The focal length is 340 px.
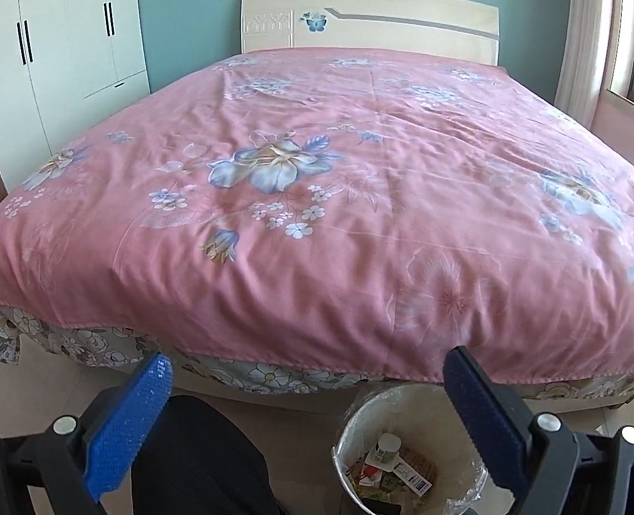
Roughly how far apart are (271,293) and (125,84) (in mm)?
2573

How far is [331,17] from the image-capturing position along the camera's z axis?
1.859 meters

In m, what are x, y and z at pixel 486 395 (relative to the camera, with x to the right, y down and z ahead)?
(0.048, 0.039, 0.082)

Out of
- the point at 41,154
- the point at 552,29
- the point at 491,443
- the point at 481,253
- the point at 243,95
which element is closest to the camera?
the point at 491,443

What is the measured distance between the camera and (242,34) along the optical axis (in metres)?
1.965

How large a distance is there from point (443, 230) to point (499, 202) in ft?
0.517

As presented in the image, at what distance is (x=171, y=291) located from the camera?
387 millimetres

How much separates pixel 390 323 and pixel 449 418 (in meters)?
0.309

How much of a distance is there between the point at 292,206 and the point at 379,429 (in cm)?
45.0

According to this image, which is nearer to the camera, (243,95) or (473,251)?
(473,251)

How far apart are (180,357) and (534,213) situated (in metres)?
0.609

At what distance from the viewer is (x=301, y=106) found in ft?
2.752

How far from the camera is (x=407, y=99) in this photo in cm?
93.5

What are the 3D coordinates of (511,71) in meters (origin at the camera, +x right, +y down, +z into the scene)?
(1.411, -1.345, 1.893)

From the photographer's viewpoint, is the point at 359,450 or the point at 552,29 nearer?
the point at 359,450

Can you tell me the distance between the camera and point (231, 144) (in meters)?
0.657

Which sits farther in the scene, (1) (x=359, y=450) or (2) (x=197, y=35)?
(2) (x=197, y=35)

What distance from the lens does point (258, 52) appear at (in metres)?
1.920

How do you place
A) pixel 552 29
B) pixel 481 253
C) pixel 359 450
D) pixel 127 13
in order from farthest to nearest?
pixel 127 13
pixel 552 29
pixel 359 450
pixel 481 253

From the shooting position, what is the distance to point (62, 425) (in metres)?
0.061

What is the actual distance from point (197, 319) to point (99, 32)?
2417 millimetres

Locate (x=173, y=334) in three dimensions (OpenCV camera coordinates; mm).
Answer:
(-193, 104, 420)

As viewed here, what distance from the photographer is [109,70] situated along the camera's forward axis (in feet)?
5.965
